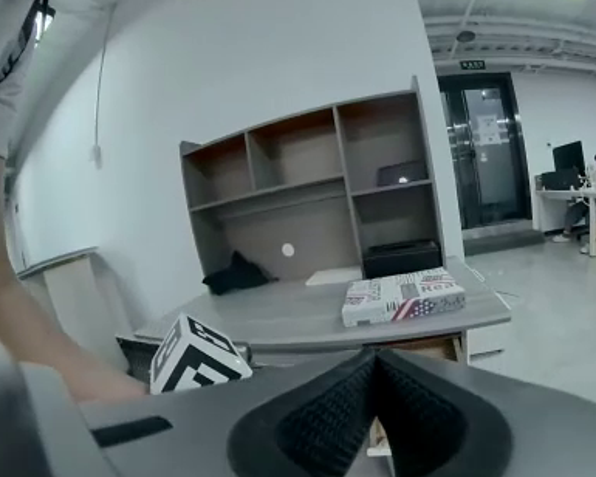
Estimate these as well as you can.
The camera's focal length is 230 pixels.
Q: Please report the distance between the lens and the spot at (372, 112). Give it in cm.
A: Depth: 70.3 cm.
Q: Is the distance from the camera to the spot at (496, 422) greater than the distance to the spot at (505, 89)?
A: no
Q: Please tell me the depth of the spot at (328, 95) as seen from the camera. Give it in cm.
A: Looks like 77.3 cm.
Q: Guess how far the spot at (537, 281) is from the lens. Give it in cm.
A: Estimated at 137.0 cm.
